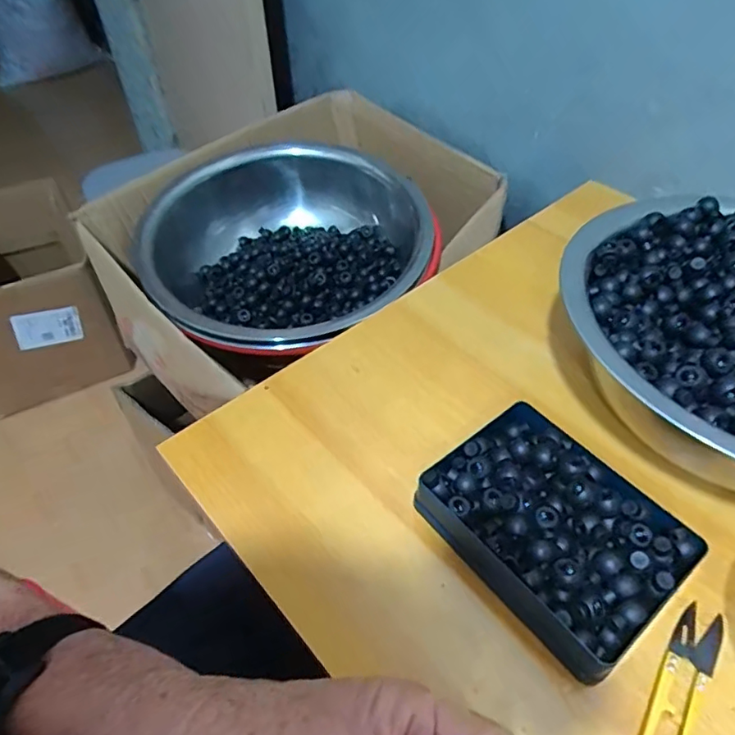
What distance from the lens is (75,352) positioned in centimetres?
100.6

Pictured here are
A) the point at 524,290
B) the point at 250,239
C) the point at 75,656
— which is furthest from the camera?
the point at 250,239

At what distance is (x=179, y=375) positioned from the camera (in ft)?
1.799

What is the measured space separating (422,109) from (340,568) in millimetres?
1049

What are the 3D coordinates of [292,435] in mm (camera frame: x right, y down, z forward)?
(-56, 51, 399)

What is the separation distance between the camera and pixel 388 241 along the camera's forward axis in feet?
2.301

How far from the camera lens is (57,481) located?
0.958 m

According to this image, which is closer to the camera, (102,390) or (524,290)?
(524,290)

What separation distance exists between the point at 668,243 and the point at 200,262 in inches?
20.95

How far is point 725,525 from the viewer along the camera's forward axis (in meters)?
0.359

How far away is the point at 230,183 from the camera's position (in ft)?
2.284

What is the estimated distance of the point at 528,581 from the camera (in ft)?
1.010

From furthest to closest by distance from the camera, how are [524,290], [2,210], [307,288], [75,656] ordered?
[2,210]
[307,288]
[524,290]
[75,656]

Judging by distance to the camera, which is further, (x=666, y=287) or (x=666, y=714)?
(x=666, y=287)

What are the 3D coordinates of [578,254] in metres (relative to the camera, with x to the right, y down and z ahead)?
(0.161, -0.086, 0.408)

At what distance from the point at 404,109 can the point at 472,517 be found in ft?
3.309

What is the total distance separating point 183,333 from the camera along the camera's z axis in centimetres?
53.4

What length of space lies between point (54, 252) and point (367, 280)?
0.875 meters

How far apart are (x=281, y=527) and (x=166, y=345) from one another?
280mm

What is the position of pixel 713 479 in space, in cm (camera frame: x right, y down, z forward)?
(23.7, 7.7, 36.8)

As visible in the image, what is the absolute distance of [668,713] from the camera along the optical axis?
0.283m

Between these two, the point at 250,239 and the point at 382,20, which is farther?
the point at 382,20

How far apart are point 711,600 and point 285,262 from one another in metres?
0.510
